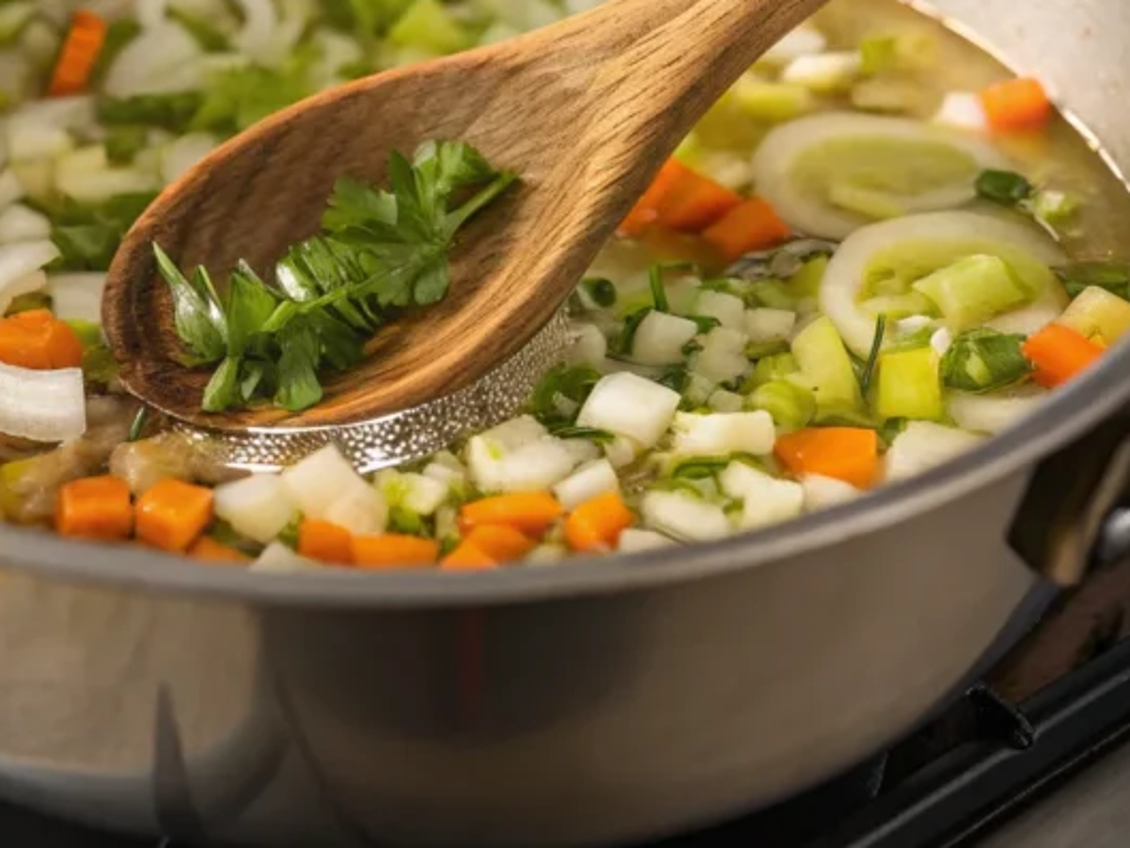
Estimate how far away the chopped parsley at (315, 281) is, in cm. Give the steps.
Endpoints: (172, 313), (516, 183)
Real span ~ 6.3 cm
Span in pixels = sqrt((516 - 172)**2 + (313 - 183)**2) = 368 px
Focal length ~ 3940 px
Depth = focal length * real span / span in pixels = 3940 * 6.3 / 368 = 67.5 cm
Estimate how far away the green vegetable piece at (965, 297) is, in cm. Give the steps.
Endpoints: (937, 312), (1015, 269)
Real span ~ 1.6 cm
Span in pixels = sqrt((1015 - 937)**2 + (312 - 269)**2) = 89 px
Depth = focal length * real span / span in pixels = 3940 * 1.6 / 89 = 70.8 cm
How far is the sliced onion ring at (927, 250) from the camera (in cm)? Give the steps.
Endpoints: (819, 306), (1059, 252)
Real span ~ 4.4 cm
Span in pixels = sqrt((1059 - 819)**2 + (306 - 252)**2) = 246 px
Depth = focal length * real span / span in pixels = 3940 * 4.4 / 246 = 70.5 cm
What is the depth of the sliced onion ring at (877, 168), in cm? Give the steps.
Endpoints: (757, 193), (976, 134)
Real span ~ 4.2 cm
Span in pixels = sqrt((976 - 757)**2 + (193 - 134)**2) = 227 px
Depth = focal length * real span / span in pixels = 3940 * 4.2 / 227 = 72.9 cm
